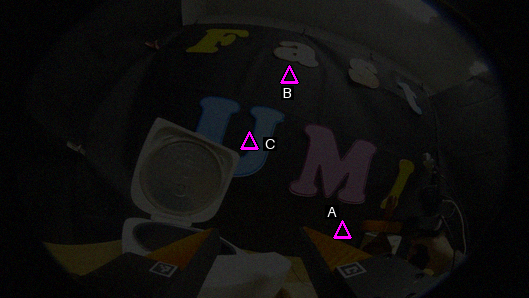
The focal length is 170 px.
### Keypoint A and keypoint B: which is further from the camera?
keypoint B

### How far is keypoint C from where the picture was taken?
around 60.6 centimetres

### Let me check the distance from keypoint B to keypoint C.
around 42.5 centimetres

